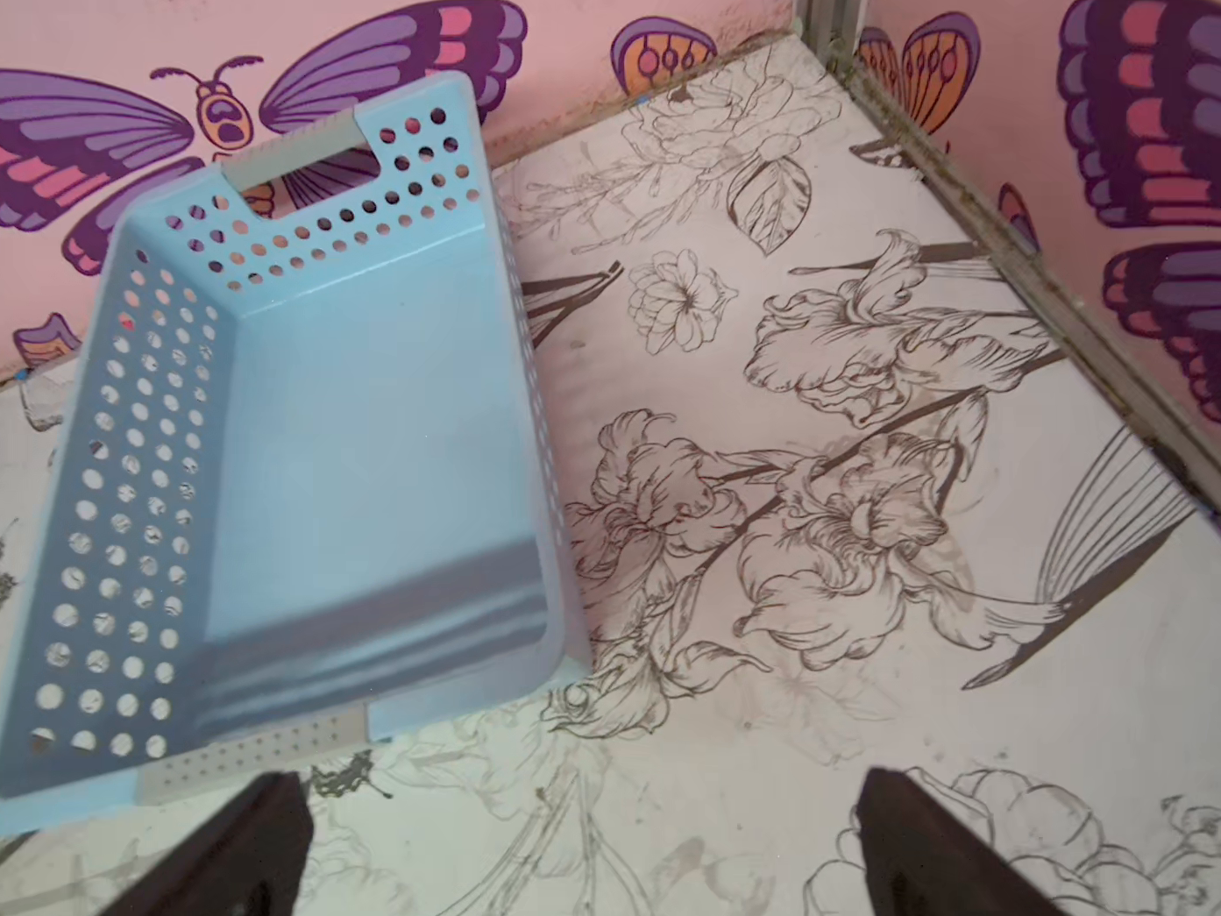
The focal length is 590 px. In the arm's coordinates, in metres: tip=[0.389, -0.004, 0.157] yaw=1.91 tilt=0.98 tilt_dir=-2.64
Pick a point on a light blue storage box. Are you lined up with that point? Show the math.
Light blue storage box: pixel (304, 583)
Where the gripper would land, going straight down: (673, 816)
Error right in the image ≈ -0.177 m
Error up in the image ≈ 0.095 m
Image right, in the arm's axes = (cos(yaw), sin(yaw)) = (cos(1.91), sin(1.91)) = (-0.333, 0.943)
Image up, in the arm's axes = (-sin(yaw), cos(yaw)) = (-0.943, -0.333)
Move = error right · image right + error up · image up = -0.177 · (-0.333, 0.943) + 0.095 · (-0.943, -0.333) = (-0.031, -0.199) m
Goal = tip + move = (0.389, -0.004) + (-0.031, -0.199) = (0.358, -0.203) m
Length of the move = √((-0.031)² + (-0.199)²) = 0.201 m
Lined up (within 0.02 m)? 0.201 ≥ 0.02, so no
